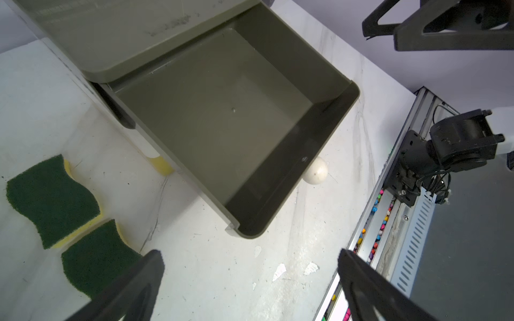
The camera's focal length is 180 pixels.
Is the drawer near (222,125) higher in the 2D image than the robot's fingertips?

Yes.

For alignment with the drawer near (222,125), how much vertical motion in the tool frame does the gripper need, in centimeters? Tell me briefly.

A correction of 2.6 cm up.

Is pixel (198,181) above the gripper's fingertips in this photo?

Yes.

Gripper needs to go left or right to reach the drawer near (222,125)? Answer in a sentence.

I'd say left.

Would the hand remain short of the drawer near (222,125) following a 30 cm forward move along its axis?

No

